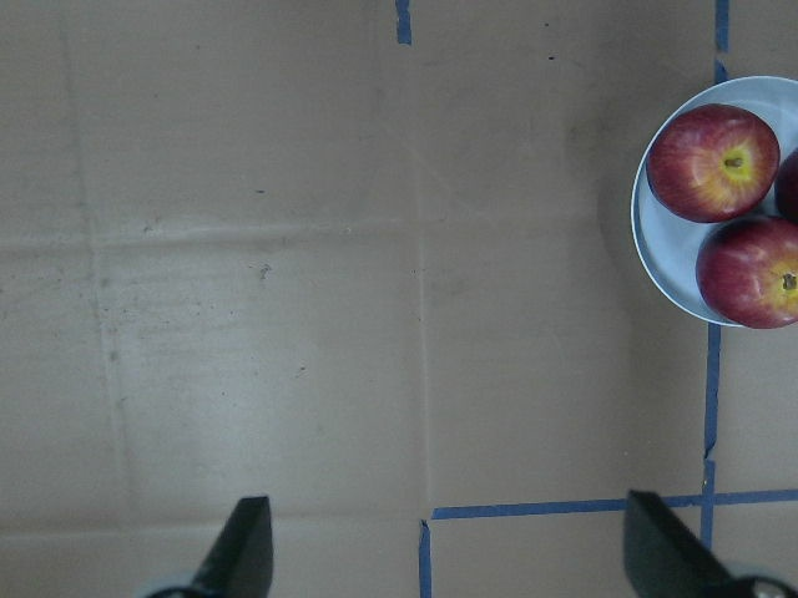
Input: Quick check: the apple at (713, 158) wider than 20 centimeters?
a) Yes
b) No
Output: b
